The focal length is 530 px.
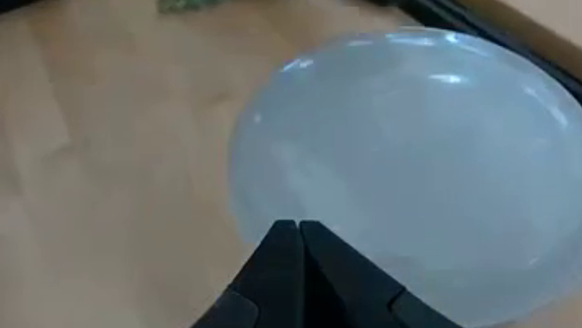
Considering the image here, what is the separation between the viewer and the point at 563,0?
0.467 metres

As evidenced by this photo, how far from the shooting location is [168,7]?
19.68 inches

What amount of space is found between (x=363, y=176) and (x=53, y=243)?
25.2cm

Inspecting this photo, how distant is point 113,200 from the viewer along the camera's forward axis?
0.352 metres

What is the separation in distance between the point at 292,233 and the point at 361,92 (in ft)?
0.250

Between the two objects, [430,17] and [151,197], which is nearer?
[151,197]

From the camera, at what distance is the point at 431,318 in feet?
0.224

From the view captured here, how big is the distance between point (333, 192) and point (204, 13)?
0.382 metres

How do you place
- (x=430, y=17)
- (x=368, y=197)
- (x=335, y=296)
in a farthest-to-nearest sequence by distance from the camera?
1. (x=430, y=17)
2. (x=368, y=197)
3. (x=335, y=296)

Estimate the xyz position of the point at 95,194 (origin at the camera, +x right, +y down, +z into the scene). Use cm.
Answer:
(-13.4, 2.1, 35.7)

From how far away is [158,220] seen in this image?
340 mm

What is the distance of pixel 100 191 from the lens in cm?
35.8

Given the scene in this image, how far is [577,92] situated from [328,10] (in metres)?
0.213

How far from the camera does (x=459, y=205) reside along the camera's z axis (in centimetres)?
15.0

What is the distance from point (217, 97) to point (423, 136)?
0.277m

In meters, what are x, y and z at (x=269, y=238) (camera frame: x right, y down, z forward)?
(-0.004, 0.013, 0.097)

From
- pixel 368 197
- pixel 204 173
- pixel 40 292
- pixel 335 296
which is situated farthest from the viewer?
pixel 204 173

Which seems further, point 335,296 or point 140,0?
point 140,0

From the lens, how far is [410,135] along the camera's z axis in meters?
0.158

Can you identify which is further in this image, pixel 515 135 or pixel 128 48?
pixel 128 48

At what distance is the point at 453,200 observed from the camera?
0.492 feet

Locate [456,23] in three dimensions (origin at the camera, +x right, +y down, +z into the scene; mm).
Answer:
(131, -112, 434)

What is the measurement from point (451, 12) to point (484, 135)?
1.045ft
